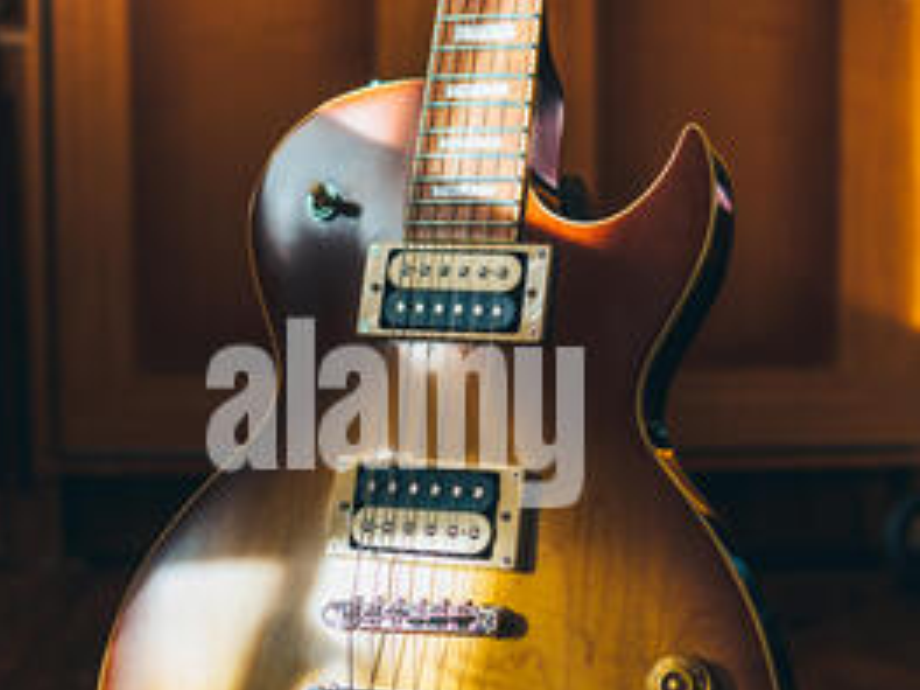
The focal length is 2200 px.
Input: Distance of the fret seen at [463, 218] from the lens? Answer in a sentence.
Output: The fret seen at [463, 218] lies at roughly 119.4 cm from the camera.
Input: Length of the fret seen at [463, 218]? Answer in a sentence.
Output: At its longest, the fret seen at [463, 218] measures roughly 5.4 cm.
